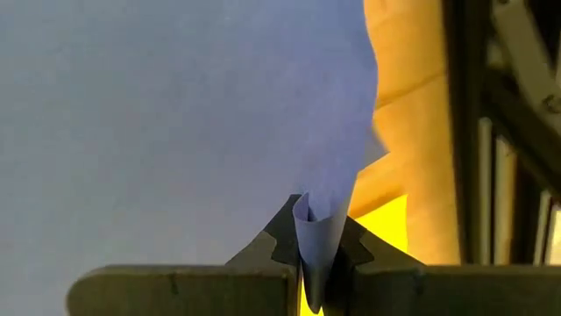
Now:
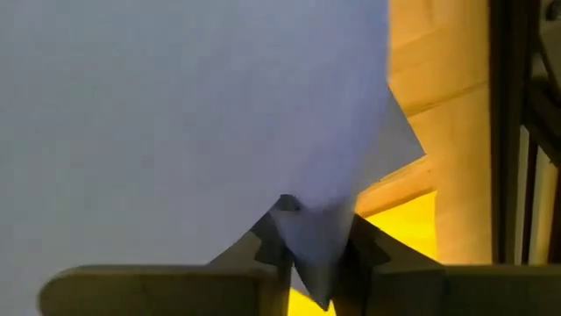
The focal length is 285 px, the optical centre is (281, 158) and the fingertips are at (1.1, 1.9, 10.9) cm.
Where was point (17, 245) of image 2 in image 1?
out of view
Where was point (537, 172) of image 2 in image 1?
[497, 168]
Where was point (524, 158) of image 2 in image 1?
[485, 152]
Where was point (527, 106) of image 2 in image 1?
[486, 99]
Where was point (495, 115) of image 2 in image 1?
[454, 108]
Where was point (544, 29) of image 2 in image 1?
[497, 12]
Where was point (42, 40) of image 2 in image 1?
out of view
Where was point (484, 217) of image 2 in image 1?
[450, 216]
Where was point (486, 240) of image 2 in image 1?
[454, 240]
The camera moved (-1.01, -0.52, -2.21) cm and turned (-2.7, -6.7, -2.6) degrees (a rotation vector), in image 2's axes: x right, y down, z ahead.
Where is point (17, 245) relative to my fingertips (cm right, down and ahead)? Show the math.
Same point in image 1: out of view, so can't triangulate
Depth by eye ~ 16.9 cm
Right of the camera ~ -15.8 cm
Down from the camera ~ 5.2 cm
From the fingertips = (right, down, depth) - fingertips = (-15.8, 5.2, 16.9) - (1.1, 1.9, 10.9) = (-16.9, 3.3, 6.0) cm
Would closing now pinch that exact spot? no
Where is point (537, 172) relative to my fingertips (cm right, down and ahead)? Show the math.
Same point in image 1: (497, 168)
Lens distortion: small
With the camera's turn undone = (497, 168) rotated by (2.7, 6.7, 2.6) degrees = (554, 167)
Parallax in x = 554 - 537 = 17 px
Pixels from centre = 554 - 281 = 273 px
Depth = (focal length * move right - pixels from centre * move ahead) / parallax = (285 * (-1.01) - 273 * (-2.21)) / 17 = (-287.85 - (-603.33)) / 17 = 315.48 / 17 = 18.6 cm
Right of the camera ~ 17.0 cm
Down from the camera ~ 0.9 cm
From the fingertips = (right, down, depth) - fingertips = (17.0, 0.9, 18.6) - (1.1, 1.9, 10.9) = (15.9, -1.0, 7.7) cm
Would closing now pinch that exact spot? no
